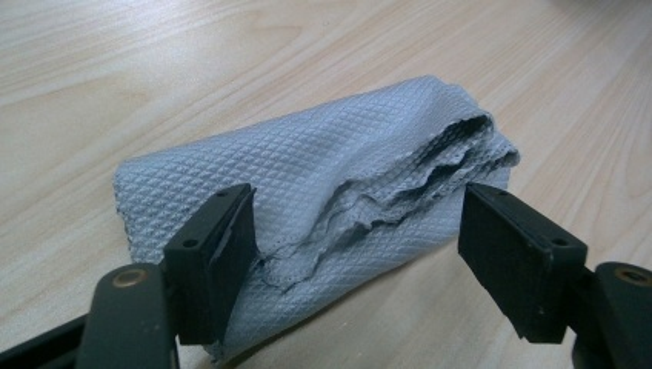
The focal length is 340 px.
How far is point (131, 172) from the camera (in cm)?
10.2
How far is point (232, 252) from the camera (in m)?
0.075
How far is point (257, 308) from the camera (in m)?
0.098
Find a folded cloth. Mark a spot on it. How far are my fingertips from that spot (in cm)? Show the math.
Where the fingertips would meet: pixel (354, 206), depth ≈ 11.4 cm
Folded cloth: pixel (323, 191), depth ≈ 11.5 cm
Ahead = object depth - fingertip depth = 11.5 - 11.4 = 0.1 cm
Right of the fingertips ≈ -1.0 cm
Down from the fingertips ≈ -0.5 cm
Distance = √(ahead² + right² + down²) = √(0.1² + (-1.0)² + (-0.5)²) = 1.1 cm
